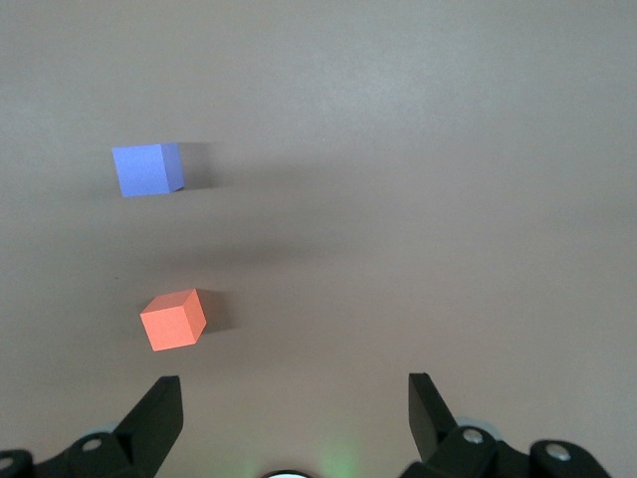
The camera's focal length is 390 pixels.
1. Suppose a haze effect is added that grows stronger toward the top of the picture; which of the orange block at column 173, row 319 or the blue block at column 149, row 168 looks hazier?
the blue block
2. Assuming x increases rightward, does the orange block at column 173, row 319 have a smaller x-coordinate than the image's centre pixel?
yes
